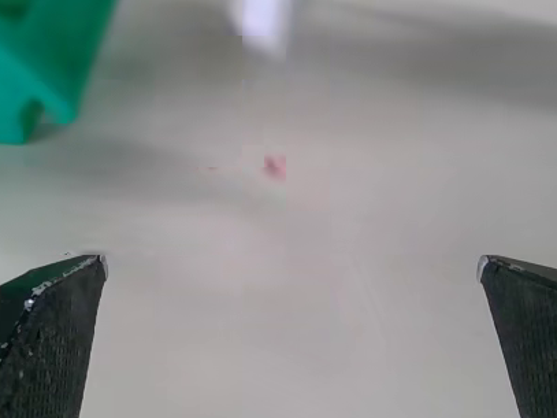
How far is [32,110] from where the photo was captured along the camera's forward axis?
0.629 ft

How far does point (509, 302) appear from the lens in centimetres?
9.4

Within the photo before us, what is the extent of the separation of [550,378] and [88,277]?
76 mm

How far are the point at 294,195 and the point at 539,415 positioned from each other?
12.3cm

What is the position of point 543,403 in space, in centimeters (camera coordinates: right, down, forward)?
(4.1, 3.0, 8.4)

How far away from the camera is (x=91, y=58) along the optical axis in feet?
0.686

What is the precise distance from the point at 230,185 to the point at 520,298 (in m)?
0.122

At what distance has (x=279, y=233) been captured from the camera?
183 millimetres

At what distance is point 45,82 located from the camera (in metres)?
0.174

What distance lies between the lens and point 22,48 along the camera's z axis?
17.1cm

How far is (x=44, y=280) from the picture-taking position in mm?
77

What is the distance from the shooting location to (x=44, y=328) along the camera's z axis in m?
0.070

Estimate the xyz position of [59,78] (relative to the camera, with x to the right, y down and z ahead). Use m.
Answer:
(-0.076, -0.045, 0.184)

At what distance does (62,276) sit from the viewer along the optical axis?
0.080 meters

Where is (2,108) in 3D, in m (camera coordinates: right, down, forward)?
(-0.095, -0.034, 0.180)
